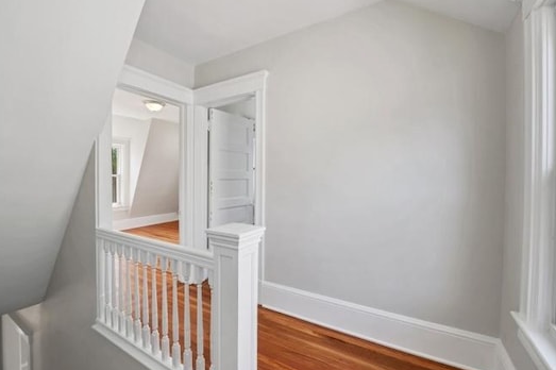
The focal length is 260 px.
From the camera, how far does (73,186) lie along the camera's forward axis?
217cm

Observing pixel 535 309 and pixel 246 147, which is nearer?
pixel 535 309

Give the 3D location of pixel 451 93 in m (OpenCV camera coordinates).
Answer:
(1.11, -0.59, 1.66)

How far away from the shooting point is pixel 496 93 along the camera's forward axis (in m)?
1.53

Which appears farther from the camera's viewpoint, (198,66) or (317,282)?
(198,66)

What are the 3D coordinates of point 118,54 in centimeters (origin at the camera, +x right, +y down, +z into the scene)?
(-105, -86, 168)

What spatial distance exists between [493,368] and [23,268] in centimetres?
381

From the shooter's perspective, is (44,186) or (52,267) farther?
(52,267)

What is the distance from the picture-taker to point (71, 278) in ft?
7.85

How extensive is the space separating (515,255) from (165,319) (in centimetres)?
197

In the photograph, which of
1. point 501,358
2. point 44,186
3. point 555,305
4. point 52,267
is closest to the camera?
point 555,305

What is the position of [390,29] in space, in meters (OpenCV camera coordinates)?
(0.80, -1.11, 1.83)

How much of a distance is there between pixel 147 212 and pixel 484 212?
6.30 meters

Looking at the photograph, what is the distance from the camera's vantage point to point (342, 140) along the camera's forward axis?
203 cm

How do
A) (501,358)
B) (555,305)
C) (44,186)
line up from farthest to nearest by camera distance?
1. (44,186)
2. (501,358)
3. (555,305)

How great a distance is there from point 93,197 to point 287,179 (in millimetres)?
1616

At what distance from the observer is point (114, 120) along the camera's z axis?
5.23m

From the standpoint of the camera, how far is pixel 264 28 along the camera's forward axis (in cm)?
218

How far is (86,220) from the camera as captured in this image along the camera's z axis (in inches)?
86.2

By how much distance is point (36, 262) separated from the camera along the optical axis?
2464 mm

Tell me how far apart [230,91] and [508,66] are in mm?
2106

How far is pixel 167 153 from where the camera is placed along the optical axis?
5.81 metres

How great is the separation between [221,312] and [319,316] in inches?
47.4
